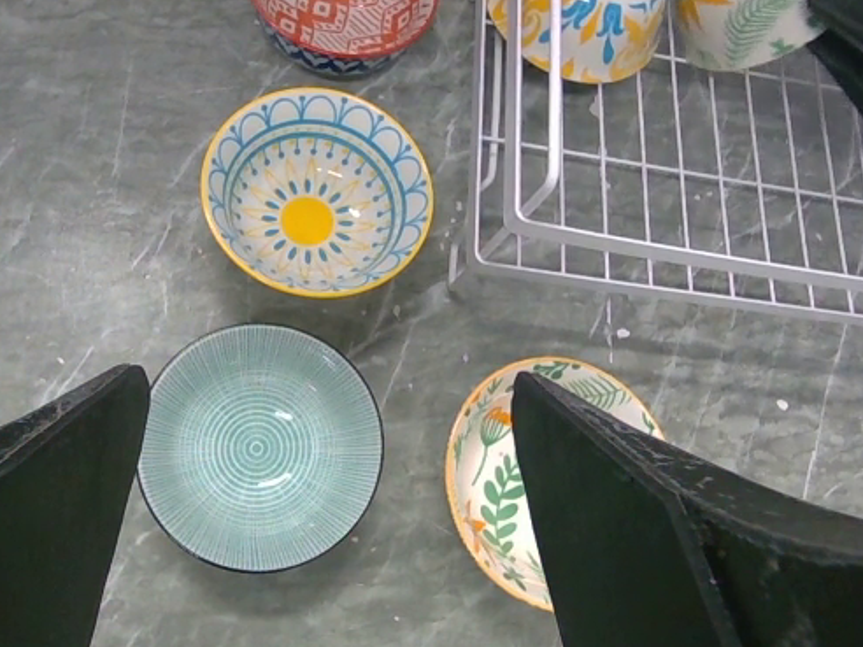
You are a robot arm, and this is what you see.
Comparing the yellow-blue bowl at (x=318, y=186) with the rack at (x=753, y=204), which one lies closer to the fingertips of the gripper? The yellow-blue bowl
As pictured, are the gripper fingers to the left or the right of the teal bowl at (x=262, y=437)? Right
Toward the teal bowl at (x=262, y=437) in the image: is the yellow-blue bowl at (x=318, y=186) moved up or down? Down
